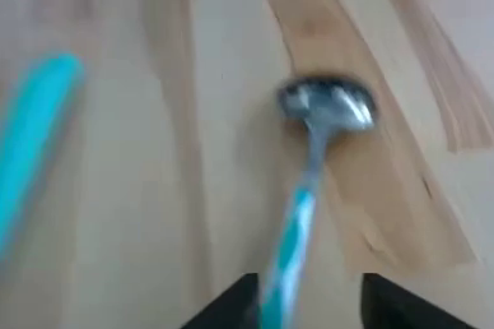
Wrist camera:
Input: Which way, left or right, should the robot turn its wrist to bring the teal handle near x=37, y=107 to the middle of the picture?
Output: left
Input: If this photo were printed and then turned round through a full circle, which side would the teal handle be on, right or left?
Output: left
